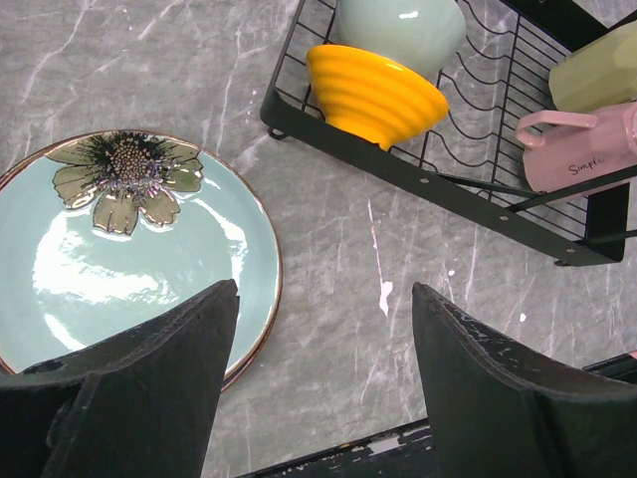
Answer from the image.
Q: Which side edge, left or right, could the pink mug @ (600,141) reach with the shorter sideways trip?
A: right
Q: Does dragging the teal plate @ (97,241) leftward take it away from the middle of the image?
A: yes
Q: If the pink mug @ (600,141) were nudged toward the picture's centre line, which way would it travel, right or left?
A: left
